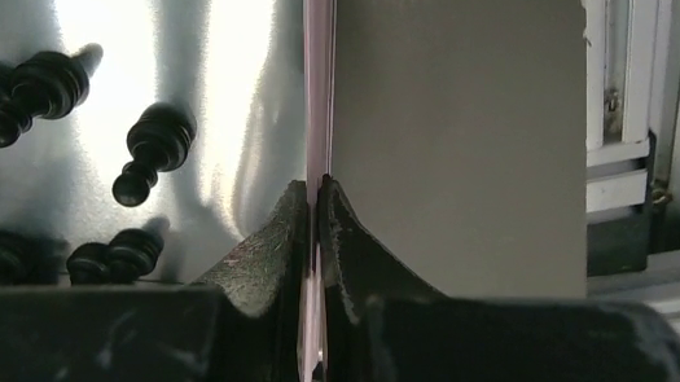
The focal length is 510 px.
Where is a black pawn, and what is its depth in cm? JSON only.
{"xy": [161, 140], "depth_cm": 17.3}
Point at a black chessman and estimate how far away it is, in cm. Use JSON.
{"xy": [51, 83], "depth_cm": 16.5}
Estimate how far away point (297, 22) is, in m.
0.155
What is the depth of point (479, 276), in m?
0.246
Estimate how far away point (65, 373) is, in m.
0.030
